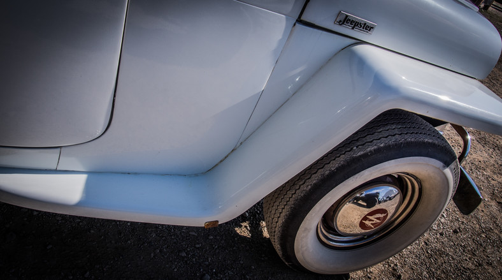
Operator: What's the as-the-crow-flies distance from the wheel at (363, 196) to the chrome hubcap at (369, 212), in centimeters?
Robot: Approximately 8.7 cm.
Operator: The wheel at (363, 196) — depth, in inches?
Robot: Around 48.0 in.
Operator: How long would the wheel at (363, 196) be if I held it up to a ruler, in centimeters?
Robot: 65.7 cm, roughly.
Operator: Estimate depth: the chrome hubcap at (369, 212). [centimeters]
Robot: About 126.7 cm from the camera.
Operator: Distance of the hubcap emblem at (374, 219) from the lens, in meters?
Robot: 1.300 m.
